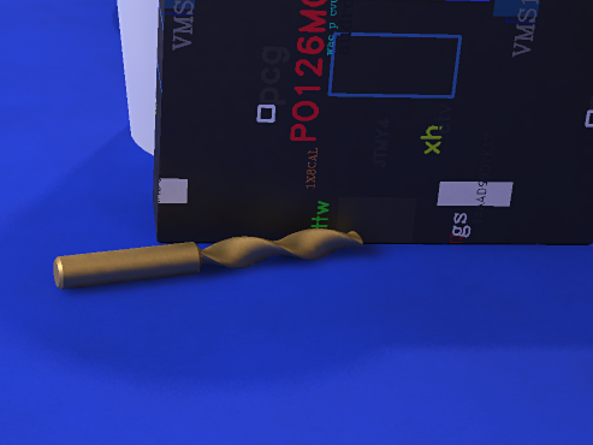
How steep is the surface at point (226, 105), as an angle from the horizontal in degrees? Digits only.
90
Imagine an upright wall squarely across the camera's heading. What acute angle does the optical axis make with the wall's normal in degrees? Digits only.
24
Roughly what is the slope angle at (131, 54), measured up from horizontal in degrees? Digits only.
83
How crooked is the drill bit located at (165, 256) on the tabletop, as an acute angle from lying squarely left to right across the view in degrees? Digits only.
23
